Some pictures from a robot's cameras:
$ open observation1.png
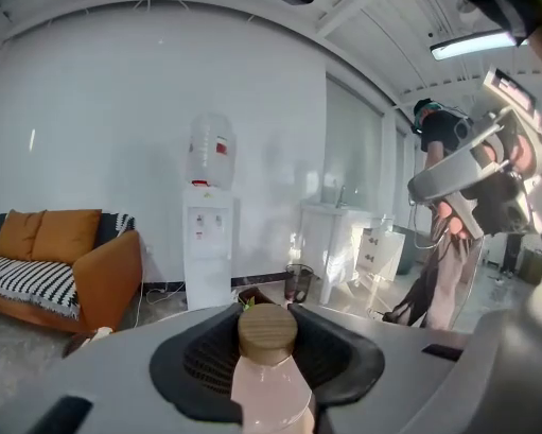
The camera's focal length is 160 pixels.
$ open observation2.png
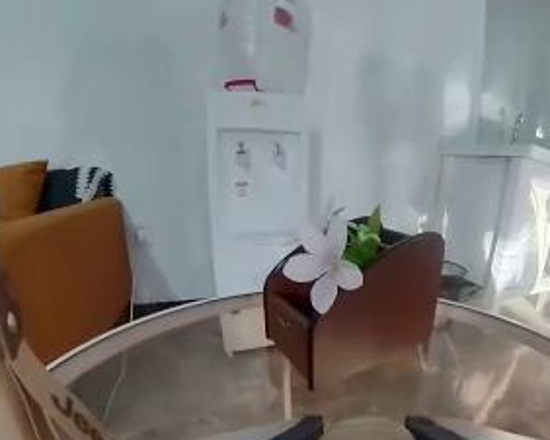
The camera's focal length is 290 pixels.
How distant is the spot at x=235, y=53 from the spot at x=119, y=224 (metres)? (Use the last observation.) 0.73
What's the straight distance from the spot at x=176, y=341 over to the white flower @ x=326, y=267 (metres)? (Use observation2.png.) 0.24
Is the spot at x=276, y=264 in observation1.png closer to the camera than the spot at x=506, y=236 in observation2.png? No
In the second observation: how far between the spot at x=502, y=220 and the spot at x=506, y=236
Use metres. 0.07
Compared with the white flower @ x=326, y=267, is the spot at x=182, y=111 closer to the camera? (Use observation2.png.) No
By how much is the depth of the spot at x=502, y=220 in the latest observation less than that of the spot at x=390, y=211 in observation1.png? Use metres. 1.47
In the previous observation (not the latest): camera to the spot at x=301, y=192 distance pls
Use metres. 1.58
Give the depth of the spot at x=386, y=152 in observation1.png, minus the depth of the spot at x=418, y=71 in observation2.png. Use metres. 1.18
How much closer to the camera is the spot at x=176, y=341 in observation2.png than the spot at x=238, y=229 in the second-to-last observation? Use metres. 0.98
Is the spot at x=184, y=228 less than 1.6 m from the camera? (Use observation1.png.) Yes
